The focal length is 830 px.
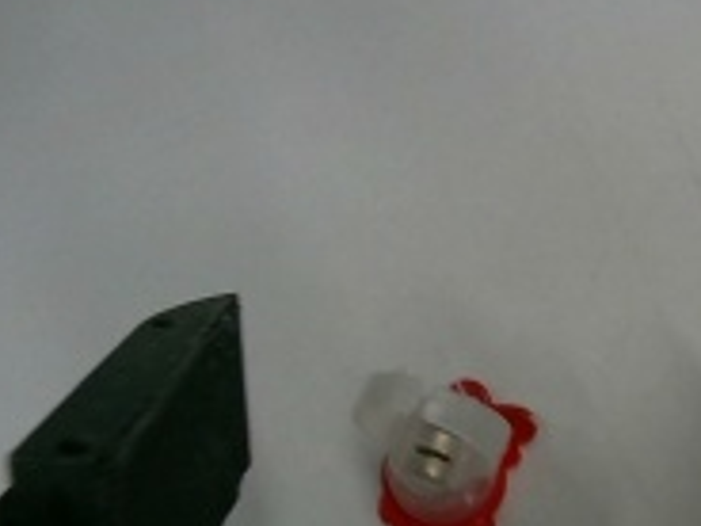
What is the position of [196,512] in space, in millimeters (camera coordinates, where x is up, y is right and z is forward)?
(-24, -14, 80)

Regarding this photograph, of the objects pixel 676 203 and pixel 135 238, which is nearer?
pixel 676 203

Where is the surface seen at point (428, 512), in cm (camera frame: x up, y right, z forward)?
(-3.7, 1.2, 12.0)

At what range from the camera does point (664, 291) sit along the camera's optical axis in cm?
13.3

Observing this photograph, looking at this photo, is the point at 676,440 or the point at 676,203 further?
the point at 676,203

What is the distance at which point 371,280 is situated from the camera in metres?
0.146

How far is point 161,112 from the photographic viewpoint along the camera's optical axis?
17.8 cm

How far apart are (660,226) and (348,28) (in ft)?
0.263

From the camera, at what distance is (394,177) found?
0.157 metres

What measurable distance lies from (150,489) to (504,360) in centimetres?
7.5

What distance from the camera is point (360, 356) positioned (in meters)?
0.139

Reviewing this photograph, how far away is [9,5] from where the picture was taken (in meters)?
0.206

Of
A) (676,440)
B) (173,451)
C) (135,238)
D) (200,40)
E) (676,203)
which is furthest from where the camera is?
(200,40)

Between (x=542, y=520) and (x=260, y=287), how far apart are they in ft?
0.209

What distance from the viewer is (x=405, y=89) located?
16.8 centimetres

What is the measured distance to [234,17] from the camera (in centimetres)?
18.9

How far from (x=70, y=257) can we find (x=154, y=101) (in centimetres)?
3.9

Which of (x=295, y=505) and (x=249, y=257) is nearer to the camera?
(x=295, y=505)

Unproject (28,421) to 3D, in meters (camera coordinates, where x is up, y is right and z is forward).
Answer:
(-0.027, -0.054, 0.147)

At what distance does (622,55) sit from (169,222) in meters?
0.094

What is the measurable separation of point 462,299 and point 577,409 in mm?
27

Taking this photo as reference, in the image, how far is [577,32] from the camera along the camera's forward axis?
0.166 metres

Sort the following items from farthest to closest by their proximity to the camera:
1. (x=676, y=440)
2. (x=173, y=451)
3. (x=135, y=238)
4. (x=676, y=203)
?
1. (x=135, y=238)
2. (x=676, y=203)
3. (x=676, y=440)
4. (x=173, y=451)
